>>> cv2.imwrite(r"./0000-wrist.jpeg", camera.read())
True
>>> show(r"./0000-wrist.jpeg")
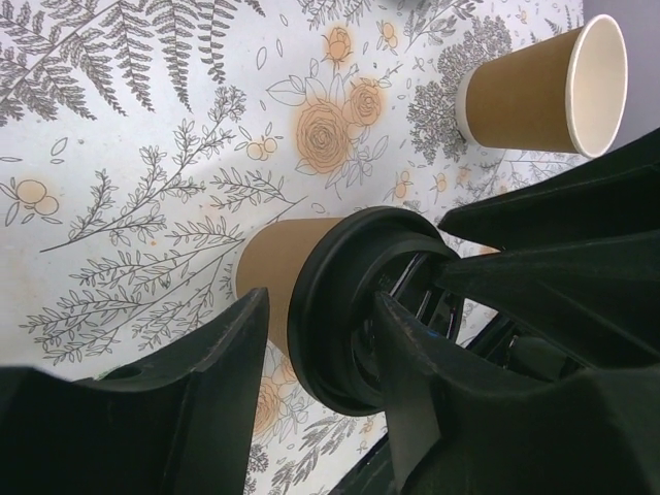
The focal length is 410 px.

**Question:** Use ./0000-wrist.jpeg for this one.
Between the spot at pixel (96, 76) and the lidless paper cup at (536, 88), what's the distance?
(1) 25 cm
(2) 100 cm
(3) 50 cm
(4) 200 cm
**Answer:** 1

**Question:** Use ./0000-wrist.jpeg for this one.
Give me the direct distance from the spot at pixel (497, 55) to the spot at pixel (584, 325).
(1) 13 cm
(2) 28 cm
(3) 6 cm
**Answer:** 2

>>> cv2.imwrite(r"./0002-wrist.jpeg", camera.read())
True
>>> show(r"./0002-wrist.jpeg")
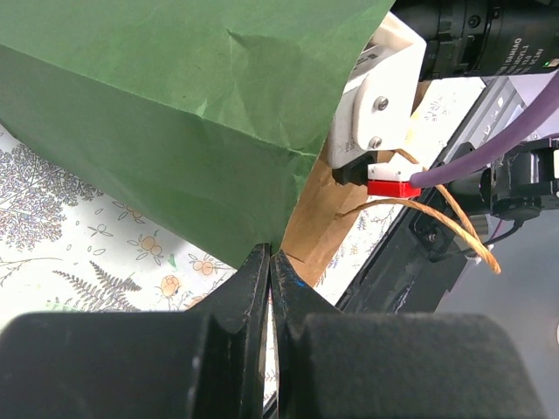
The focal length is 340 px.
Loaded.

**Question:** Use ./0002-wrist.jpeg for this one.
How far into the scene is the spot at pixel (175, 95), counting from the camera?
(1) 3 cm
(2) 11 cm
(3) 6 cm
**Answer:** 2

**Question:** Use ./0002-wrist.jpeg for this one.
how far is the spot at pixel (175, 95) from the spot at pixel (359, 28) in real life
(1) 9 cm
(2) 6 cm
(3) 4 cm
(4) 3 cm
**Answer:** 2

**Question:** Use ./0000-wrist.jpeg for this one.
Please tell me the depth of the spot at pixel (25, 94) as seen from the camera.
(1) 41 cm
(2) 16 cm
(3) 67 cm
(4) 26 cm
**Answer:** 2

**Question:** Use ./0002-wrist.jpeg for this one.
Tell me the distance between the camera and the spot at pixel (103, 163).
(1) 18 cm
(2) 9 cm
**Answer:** 1

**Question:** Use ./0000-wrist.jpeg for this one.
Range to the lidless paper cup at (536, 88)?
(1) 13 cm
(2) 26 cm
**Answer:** 2

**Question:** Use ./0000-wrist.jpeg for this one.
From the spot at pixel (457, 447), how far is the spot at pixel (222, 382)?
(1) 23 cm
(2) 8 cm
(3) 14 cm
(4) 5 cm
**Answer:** 4

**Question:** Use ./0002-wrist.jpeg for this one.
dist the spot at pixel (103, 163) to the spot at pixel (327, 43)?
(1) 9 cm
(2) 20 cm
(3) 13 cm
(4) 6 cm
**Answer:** 3

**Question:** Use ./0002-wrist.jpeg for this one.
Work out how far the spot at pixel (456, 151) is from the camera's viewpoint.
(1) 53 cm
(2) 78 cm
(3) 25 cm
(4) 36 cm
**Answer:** 1

